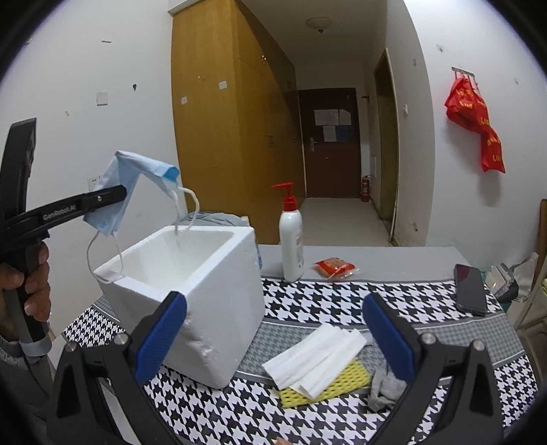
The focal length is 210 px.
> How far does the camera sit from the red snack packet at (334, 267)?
About 421mm.
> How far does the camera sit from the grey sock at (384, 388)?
About 172mm.
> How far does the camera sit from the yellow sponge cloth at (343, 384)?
About 189mm.
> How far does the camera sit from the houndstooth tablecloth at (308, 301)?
About 367mm.
